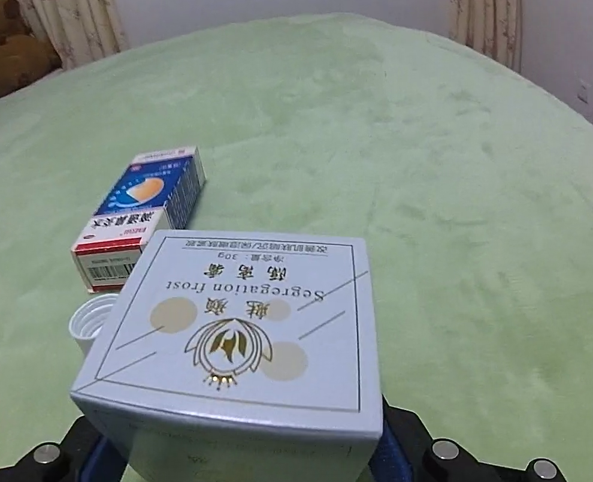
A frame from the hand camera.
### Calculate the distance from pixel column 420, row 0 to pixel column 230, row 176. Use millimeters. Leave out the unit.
1891

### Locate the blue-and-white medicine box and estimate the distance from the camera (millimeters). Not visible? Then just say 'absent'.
column 140, row 220, 162 mm

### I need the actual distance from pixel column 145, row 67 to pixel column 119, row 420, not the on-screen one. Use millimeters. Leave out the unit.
815

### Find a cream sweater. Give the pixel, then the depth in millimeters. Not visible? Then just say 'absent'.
absent

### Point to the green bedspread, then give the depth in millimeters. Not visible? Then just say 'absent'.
column 424, row 160, 240 mm

